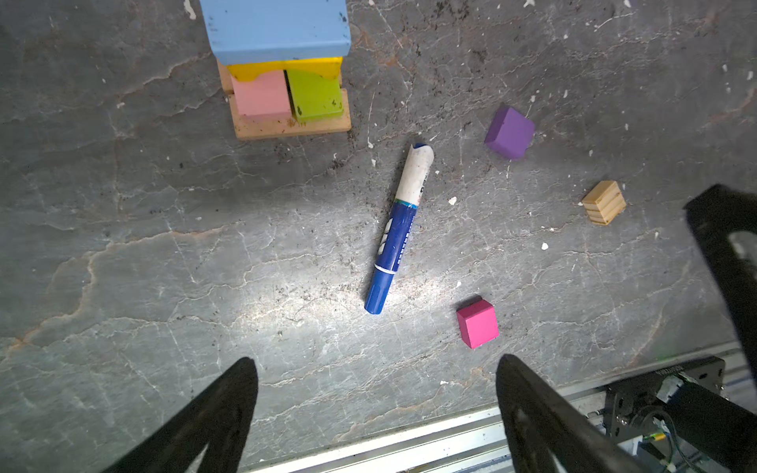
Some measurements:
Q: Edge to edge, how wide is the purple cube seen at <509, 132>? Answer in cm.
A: Probably around 3.6 cm.
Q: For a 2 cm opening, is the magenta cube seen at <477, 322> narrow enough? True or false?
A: False.
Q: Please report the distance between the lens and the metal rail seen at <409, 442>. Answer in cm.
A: The camera is 25.2 cm from the metal rail seen at <409, 442>.
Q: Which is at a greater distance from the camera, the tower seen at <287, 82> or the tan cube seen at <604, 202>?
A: It's the tan cube.
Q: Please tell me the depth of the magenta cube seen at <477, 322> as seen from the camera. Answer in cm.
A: About 23.5 cm.
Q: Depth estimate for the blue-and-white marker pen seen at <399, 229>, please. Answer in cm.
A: Somewhere near 20.1 cm.
